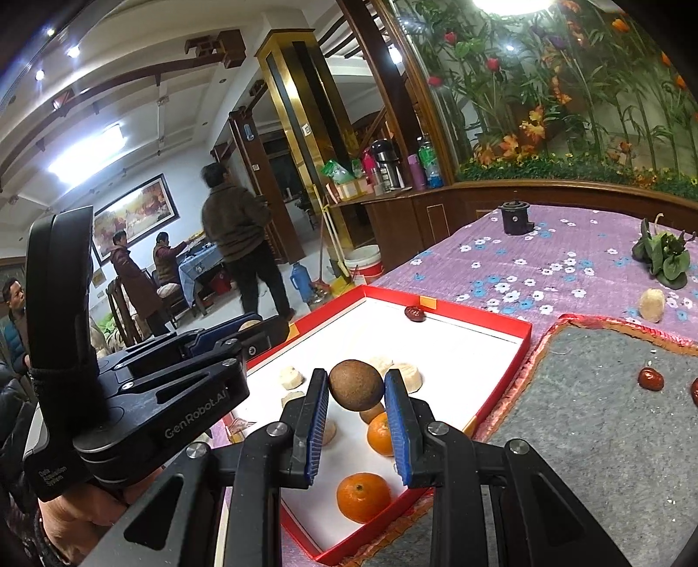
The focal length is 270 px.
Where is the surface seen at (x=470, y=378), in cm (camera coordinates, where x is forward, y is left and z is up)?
(22.3, -10.9, -6.2)

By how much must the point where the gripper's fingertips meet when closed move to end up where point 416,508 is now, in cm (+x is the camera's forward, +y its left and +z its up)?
(0.8, -4.1, -9.3)

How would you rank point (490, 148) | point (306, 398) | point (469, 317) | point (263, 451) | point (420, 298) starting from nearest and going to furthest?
1. point (263, 451)
2. point (306, 398)
3. point (469, 317)
4. point (420, 298)
5. point (490, 148)

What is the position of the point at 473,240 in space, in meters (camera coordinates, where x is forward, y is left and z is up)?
(0.508, -0.256, 0.146)

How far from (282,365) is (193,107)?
4325mm

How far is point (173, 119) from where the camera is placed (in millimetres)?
2549

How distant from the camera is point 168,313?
10.103 ft

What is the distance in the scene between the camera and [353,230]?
2277 millimetres

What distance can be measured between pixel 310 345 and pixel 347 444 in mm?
171

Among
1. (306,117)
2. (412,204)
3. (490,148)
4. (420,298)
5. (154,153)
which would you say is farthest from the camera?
(154,153)

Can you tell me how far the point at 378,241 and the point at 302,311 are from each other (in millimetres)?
919

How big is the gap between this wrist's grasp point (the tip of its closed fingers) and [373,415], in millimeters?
85

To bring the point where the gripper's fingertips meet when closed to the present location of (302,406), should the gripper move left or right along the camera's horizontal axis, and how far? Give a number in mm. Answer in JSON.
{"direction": "left", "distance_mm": 19}

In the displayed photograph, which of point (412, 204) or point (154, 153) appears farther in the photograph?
point (154, 153)

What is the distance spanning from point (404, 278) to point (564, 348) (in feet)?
0.954

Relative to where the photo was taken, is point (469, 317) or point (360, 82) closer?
point (469, 317)

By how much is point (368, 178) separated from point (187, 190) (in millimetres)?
3853

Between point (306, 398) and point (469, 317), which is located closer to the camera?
point (306, 398)

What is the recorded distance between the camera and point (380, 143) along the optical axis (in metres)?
1.678

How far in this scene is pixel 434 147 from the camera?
128.9 cm

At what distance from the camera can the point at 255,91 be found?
7.621ft

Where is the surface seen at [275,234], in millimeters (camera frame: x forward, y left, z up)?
(3738, 1110, 1115)

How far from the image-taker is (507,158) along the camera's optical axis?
1.054 metres

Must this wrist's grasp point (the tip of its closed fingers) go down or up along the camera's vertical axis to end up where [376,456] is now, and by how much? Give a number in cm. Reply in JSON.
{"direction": "down", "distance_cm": 7.4}

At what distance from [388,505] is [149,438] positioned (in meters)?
0.132

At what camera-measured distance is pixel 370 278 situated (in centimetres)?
207.1

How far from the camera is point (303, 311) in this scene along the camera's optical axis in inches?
91.19
